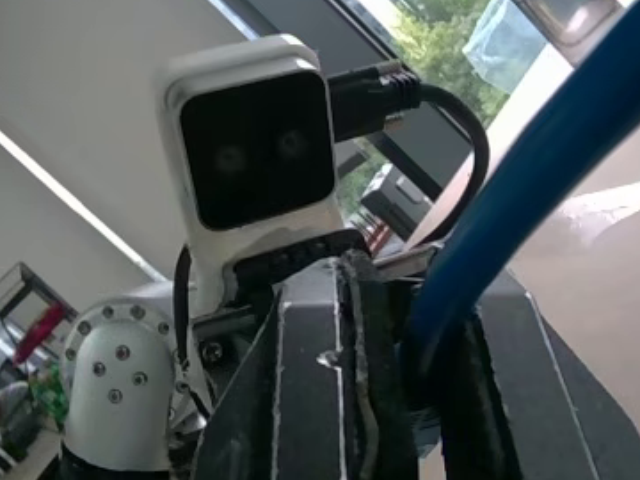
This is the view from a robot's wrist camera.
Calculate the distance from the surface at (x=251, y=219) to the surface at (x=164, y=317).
93 mm
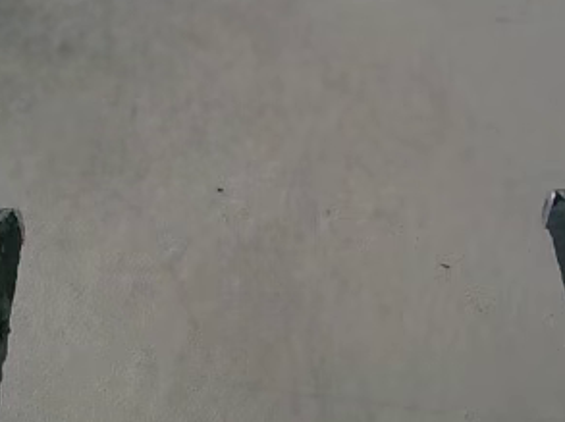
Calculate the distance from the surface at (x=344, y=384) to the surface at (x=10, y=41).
105 mm
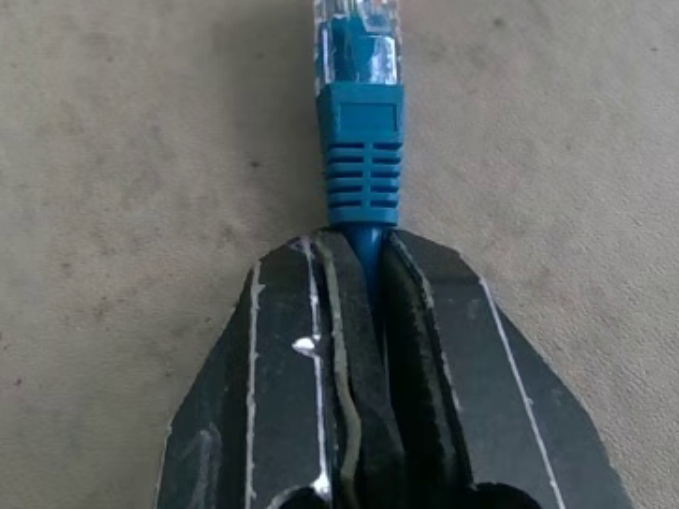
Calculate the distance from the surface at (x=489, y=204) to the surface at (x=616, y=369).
28 mm
